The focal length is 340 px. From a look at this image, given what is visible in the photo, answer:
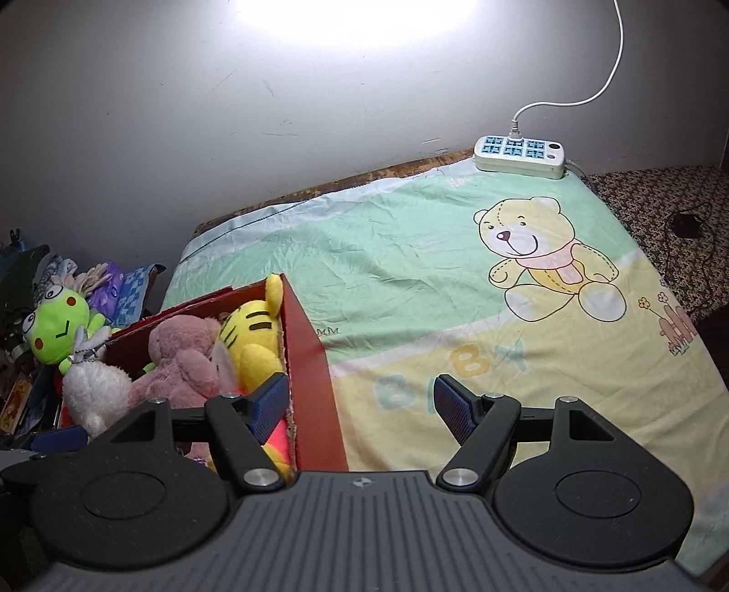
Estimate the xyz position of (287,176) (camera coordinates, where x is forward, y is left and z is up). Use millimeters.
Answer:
(657, 157, 244)

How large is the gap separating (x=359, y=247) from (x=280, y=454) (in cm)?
35.1

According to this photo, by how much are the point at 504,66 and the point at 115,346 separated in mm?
780

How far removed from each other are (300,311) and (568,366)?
0.282 m

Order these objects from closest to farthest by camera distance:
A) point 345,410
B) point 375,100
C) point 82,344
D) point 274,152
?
point 82,344 → point 345,410 → point 375,100 → point 274,152

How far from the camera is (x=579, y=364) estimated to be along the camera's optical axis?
301 mm

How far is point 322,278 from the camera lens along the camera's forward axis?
0.479m

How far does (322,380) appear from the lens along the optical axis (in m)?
0.321

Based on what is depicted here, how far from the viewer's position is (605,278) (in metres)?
0.357

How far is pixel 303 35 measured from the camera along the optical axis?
45.4 cm

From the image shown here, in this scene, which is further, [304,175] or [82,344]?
[304,175]

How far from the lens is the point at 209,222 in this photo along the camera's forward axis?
687mm

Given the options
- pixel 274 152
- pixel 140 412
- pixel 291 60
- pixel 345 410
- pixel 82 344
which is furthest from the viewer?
pixel 274 152

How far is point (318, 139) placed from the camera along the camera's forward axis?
1.992 ft

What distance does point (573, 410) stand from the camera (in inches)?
3.03

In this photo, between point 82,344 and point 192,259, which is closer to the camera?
point 82,344

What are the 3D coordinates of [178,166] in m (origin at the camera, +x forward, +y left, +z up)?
(0.598, 0.387, 0.269)

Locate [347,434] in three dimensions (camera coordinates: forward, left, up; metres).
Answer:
(0.319, 0.016, -0.138)

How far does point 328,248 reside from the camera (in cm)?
51.3

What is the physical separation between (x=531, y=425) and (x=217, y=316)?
0.970 ft

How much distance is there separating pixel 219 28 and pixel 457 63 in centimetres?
43.9

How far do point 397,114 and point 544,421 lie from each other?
636 mm

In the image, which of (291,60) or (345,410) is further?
(291,60)
